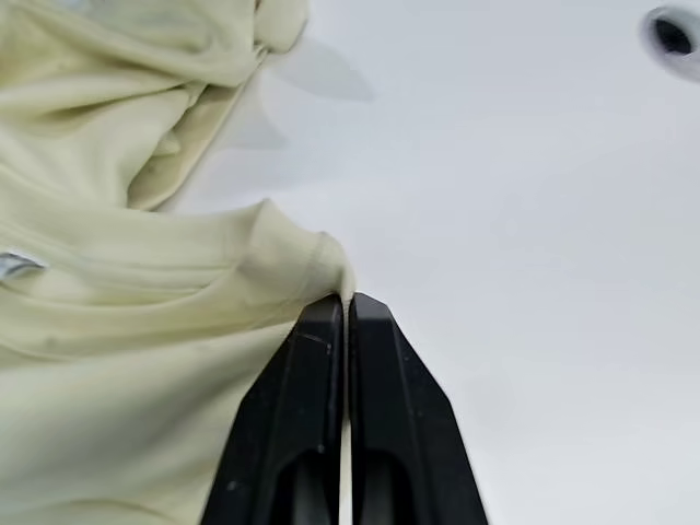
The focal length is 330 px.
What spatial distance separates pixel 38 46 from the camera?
0.494ft

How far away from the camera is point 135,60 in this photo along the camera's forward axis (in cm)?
15.6

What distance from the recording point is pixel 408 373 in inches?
2.55

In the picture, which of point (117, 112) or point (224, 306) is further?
point (117, 112)

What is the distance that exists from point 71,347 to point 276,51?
16.7cm

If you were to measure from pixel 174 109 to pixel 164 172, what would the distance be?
3.4cm

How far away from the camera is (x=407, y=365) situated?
0.216ft

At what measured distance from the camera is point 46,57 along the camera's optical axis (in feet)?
0.50

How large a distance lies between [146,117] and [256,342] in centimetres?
12.8

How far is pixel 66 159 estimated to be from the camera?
13.7cm

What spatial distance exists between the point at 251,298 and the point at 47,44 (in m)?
0.17

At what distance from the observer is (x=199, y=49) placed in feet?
0.54

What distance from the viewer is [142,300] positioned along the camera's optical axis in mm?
109

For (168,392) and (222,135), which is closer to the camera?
(168,392)

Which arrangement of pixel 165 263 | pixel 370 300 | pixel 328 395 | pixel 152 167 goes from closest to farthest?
pixel 328 395 < pixel 370 300 < pixel 165 263 < pixel 152 167

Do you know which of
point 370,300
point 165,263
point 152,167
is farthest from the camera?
point 152,167

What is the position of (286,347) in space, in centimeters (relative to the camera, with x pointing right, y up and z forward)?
(-1.3, -1.4, 7.0)

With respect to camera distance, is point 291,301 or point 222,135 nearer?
point 291,301

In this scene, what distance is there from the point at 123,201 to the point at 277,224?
0.08m

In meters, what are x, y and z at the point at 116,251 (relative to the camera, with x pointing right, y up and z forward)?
(-0.081, 0.011, 0.116)

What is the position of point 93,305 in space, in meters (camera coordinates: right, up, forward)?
(-0.085, -0.008, 0.111)

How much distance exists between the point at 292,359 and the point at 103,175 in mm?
126

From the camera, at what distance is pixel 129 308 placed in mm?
107
